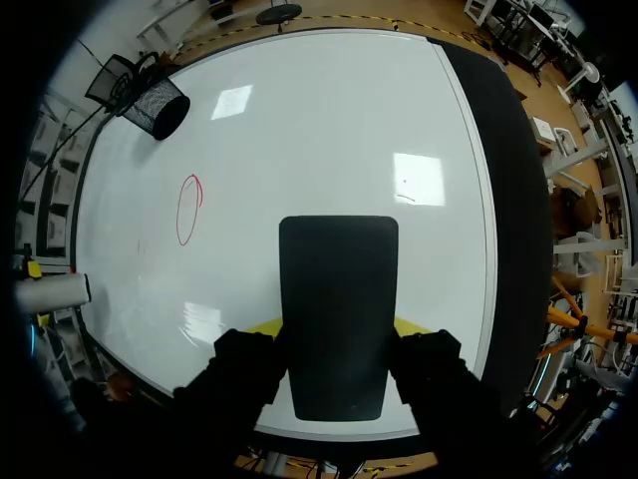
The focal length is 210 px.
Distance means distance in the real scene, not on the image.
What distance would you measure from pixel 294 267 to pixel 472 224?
187 millimetres

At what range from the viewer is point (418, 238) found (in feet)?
0.602

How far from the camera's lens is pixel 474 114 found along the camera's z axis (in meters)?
0.189

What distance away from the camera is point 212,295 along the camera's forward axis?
0.190 meters

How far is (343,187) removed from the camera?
190 millimetres

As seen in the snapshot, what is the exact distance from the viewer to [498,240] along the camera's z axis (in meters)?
0.178

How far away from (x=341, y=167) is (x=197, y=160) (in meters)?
0.174

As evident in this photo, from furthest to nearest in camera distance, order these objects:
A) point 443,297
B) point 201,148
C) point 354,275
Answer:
point 201,148 → point 443,297 → point 354,275

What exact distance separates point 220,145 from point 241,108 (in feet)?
0.181

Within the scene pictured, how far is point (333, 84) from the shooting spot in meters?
0.200

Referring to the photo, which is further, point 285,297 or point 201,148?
point 201,148

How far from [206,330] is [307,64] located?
351 mm

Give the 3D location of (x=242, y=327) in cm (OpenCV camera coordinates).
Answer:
(-9.3, 9.0, 18.7)

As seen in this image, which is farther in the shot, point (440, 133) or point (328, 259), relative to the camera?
point (440, 133)

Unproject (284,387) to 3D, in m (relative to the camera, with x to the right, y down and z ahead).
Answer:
(-0.052, 0.158, 0.180)

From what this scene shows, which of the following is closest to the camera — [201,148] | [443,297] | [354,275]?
[354,275]

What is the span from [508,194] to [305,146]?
0.240 metres

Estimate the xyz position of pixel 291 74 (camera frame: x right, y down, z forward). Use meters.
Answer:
(-0.054, -0.212, 0.204)

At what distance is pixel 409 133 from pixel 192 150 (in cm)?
25.8

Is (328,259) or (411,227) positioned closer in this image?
(328,259)

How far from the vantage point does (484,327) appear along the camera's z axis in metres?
0.172

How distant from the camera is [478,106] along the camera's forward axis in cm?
18.9

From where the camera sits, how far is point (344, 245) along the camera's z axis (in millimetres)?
86
